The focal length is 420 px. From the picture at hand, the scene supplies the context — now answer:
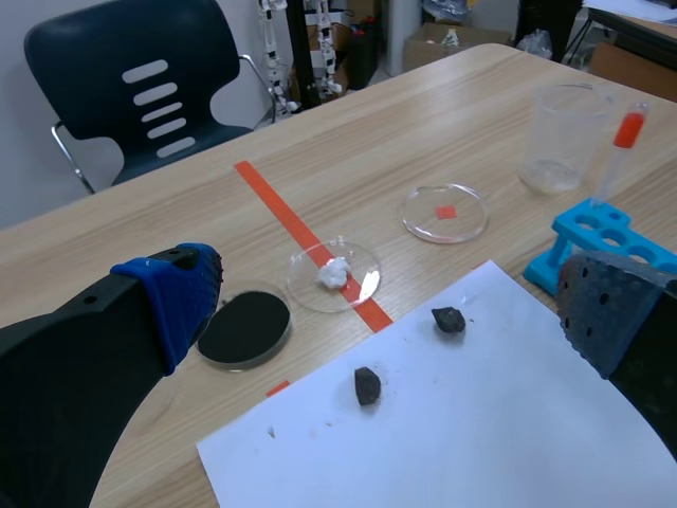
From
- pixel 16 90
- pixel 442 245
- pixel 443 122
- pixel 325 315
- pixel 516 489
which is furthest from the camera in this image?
pixel 16 90

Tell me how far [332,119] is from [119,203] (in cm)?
31.5

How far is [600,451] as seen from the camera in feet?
0.907

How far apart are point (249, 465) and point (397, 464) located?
0.103m

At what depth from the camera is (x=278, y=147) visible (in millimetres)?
575

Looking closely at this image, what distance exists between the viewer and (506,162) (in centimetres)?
50.6

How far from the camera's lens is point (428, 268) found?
40.1 cm

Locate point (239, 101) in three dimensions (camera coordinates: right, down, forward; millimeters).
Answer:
(-490, -766, 1976)

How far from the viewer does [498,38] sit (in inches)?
85.74

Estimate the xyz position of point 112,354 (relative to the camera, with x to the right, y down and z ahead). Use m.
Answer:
(-0.043, 0.017, 0.077)

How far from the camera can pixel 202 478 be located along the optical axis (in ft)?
0.944

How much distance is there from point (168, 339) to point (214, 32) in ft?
3.749

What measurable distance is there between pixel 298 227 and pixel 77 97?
80.1 centimetres

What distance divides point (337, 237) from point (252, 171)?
0.174 metres

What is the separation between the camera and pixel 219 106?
1.913 meters

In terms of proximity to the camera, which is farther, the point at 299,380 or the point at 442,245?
the point at 442,245

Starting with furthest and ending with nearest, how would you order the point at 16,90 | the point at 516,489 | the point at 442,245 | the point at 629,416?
the point at 16,90
the point at 442,245
the point at 629,416
the point at 516,489

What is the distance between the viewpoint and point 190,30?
100.3cm

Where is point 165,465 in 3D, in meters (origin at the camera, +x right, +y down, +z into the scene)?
(-0.127, 0.146, 0.296)

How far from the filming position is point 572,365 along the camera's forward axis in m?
0.319

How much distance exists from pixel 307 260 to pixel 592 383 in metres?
0.267

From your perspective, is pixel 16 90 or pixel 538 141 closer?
pixel 538 141

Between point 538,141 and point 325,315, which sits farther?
point 538,141
